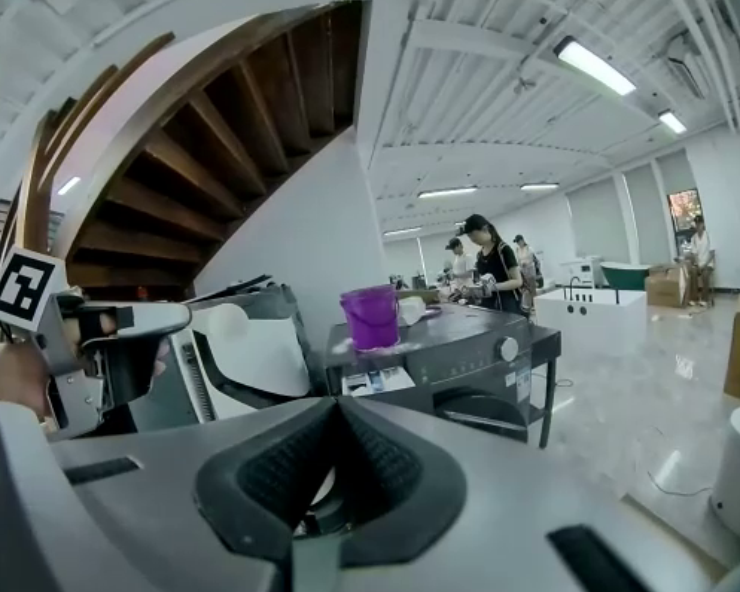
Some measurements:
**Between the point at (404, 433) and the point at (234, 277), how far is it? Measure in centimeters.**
205.8 centimeters.

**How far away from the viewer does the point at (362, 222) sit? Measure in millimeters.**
1977 millimeters.

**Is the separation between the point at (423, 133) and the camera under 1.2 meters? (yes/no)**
No.

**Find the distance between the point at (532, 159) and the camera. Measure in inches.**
130.7 inches.

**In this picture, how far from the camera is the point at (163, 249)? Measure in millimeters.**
1170 millimeters.

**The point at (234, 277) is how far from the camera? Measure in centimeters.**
174.2 centimeters.

